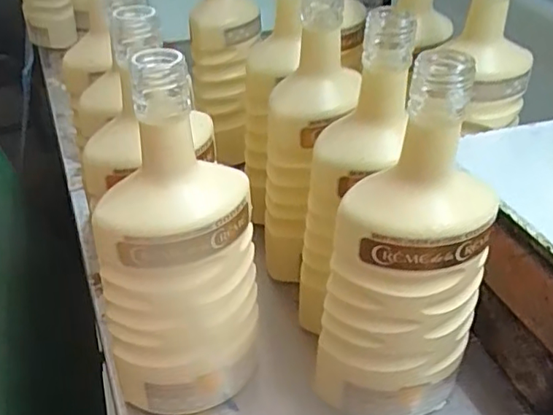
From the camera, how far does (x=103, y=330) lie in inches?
19.52

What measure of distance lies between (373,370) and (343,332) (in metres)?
0.031

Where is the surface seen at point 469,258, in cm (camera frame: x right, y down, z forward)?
(11.3, 3.0, 34.8)

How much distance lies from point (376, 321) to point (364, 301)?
0.016 meters

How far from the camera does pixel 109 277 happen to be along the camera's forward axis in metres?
0.356

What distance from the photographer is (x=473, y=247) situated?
34.3cm

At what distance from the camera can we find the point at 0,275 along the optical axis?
2.261 ft

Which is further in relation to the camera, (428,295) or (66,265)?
(66,265)

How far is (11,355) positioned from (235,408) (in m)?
0.352

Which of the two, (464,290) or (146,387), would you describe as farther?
(146,387)

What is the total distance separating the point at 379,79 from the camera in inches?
14.96

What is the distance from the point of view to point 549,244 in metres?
0.394

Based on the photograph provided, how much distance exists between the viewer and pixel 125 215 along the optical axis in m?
0.342

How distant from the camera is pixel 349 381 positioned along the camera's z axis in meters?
0.401

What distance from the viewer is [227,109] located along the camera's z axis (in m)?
0.639

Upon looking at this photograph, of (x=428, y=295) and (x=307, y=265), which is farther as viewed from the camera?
(x=307, y=265)

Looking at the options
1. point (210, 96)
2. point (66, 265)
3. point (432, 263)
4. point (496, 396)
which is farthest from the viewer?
point (66, 265)

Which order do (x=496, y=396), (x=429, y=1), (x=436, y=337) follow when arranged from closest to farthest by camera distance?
1. (x=436, y=337)
2. (x=496, y=396)
3. (x=429, y=1)

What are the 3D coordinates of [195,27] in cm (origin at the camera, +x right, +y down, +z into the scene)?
(-8.3, -18.4, 59.9)

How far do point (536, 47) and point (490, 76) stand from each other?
0.375 ft

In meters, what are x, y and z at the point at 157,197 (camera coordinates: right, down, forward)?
(-0.069, -0.006, 0.339)

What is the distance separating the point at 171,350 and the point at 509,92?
349mm

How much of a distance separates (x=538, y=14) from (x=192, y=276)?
40.3 cm
